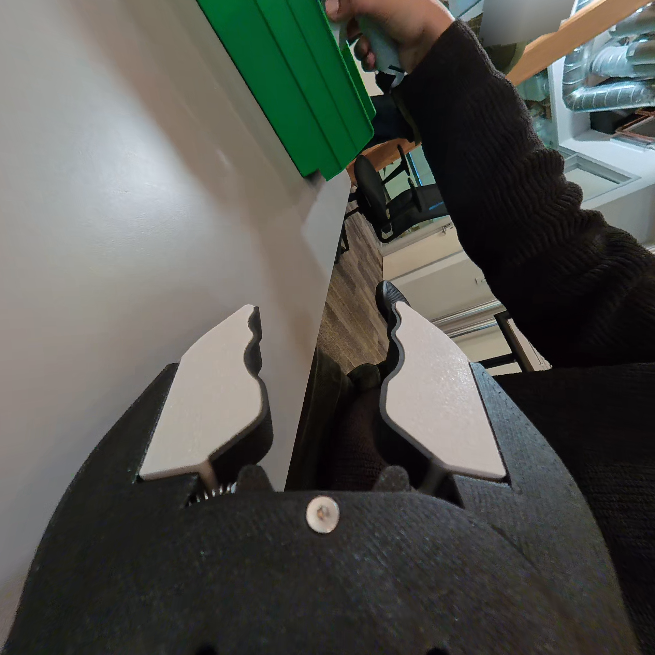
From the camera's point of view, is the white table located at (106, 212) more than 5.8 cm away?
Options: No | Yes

Yes

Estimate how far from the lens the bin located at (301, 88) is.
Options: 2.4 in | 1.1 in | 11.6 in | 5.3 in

11.6 in

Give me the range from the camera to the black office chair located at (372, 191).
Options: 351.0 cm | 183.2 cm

183.2 cm

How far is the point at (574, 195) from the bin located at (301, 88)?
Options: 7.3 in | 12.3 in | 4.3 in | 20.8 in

12.3 in

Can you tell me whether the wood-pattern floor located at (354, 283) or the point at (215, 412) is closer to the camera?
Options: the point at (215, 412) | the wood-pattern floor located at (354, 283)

the point at (215, 412)

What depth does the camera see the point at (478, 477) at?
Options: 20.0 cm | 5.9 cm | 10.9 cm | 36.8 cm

5.9 cm

